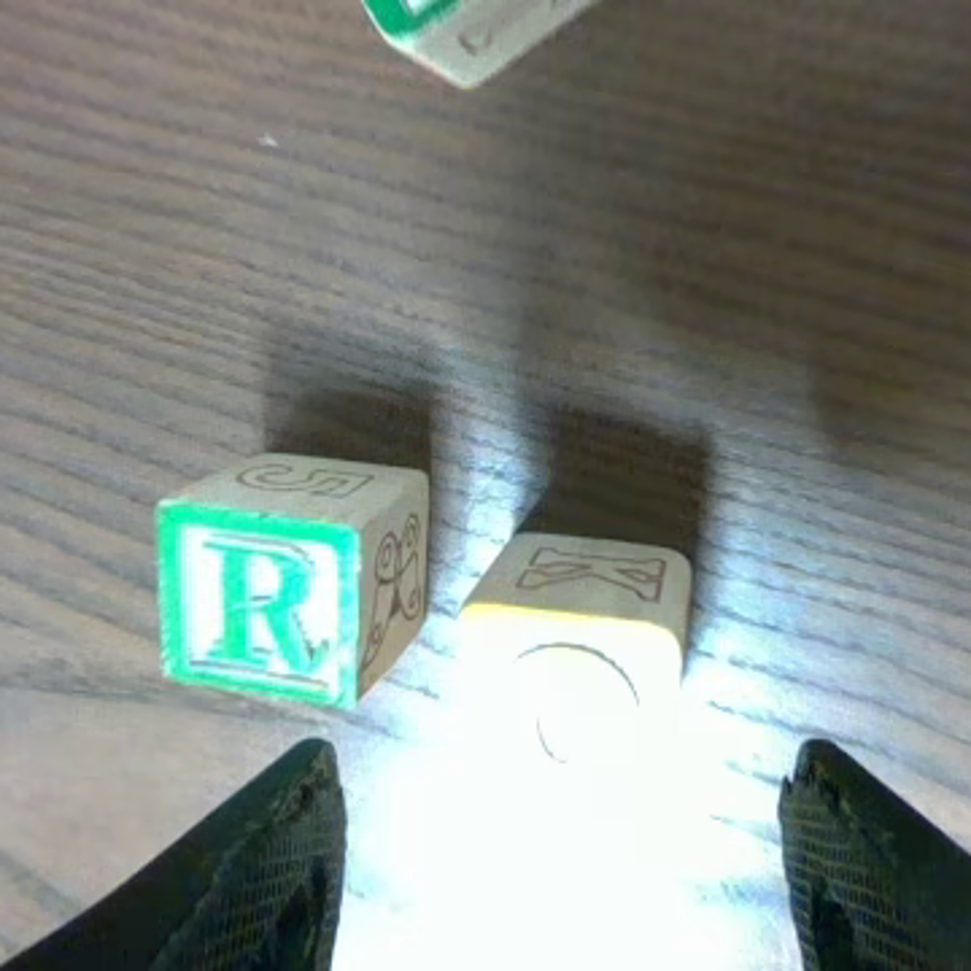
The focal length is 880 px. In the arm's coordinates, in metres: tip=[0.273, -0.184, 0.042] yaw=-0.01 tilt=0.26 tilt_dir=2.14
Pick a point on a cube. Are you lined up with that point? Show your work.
Cube: at (575, 619)
Where the gripper would land: (571, 701)
Offset right in the picture ≈ 0.000 m
Offset up in the picture ≈ 0.012 m
Picture right, in the arm's axes = (cos(yaw), sin(yaw)) = (cos(-0.01), sin(-0.01)) = (1.000, -0.010)
Picture up, in the arm's axes = (-sin(yaw), cos(yaw)) = (0.010, 1.000)
Move = offset right × picture right + offset up × picture up = 0.000 × (1.000, -0.010) + 0.012 × (0.010, 1.000) = (0.000, 0.012) m
New position = tip + move = (0.273, -0.184) + (0.000, 0.012) = (0.273, -0.172) m
Distance to move = √(0.000² + 0.012²) = 0.012 m
Lined up (within 0.02 m)? 0.012 < 0.02, so yes
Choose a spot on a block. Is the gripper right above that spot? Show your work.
Block: at (292, 538)
Where the gripper would land: (571, 701)
Offset right in the picture ≈ -0.038 m
Offset up in the picture ≈ 0.021 m
Picture right, in the arm's axes = (cos(yaw), sin(yaw)) = (cos(-0.01), sin(-0.01)) = (1.000, -0.010)
Picture up, in the arm's axes = (-sin(yaw), cos(yaw)) = (0.010, 1.000)
Move = offset right × picture right + offset up × picture up = -0.038 × (1.000, -0.010) + 0.021 × (0.010, 1.000) = (-0.038, 0.021) m
New position = tip + move = (0.273, -0.184) + (-0.038, 0.021) = (0.235, -0.163) m
Distance to move = √((-0.038)² + 0.021²) = 0.043 m
Lined up (within 0.02 m)? 0.043 ≥ 0.02, so no
